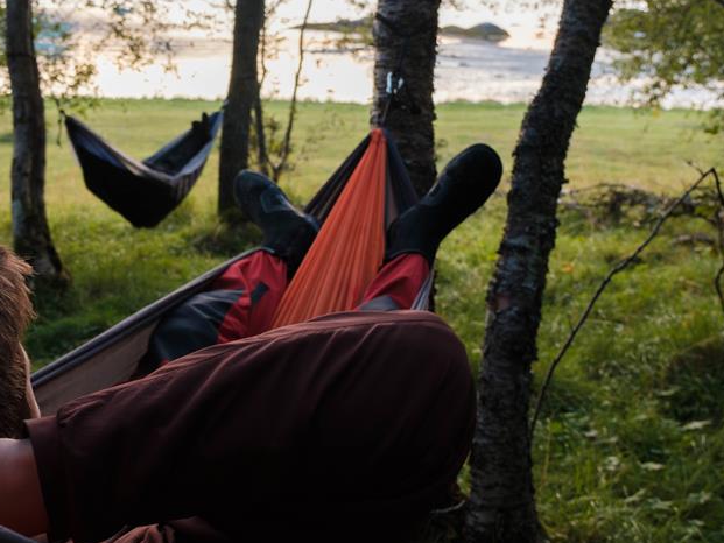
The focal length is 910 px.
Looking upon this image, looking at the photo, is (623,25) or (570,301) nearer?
(570,301)

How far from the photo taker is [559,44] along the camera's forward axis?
2.19m

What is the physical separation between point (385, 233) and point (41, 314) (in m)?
3.06

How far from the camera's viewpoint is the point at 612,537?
2578mm

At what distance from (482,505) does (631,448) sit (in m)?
1.15

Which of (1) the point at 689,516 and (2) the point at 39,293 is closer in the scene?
(1) the point at 689,516

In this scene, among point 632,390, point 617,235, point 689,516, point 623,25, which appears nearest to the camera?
point 689,516

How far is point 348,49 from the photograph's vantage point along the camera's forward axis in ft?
28.6

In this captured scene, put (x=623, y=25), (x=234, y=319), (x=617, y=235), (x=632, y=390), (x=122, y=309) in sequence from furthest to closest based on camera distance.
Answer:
(x=623, y=25), (x=617, y=235), (x=122, y=309), (x=632, y=390), (x=234, y=319)

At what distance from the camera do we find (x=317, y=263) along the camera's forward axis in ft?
6.44

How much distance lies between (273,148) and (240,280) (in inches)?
244

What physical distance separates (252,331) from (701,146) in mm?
15364

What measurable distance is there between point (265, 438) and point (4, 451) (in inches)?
9.4

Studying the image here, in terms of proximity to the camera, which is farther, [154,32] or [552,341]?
[154,32]

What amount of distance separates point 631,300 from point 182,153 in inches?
107

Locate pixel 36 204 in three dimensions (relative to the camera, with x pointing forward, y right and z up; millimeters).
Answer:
(4709, -1746, 358)

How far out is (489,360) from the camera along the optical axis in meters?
2.29

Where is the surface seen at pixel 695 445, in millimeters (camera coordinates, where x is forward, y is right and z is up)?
(3324, 1128, -592)

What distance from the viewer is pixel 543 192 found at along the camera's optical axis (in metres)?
2.19

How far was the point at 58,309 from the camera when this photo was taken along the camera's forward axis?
15.1 ft

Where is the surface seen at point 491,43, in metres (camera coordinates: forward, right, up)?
(36.23, 5.01, 8.96)

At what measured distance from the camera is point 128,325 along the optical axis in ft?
5.63

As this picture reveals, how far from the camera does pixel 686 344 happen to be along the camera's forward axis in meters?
4.04
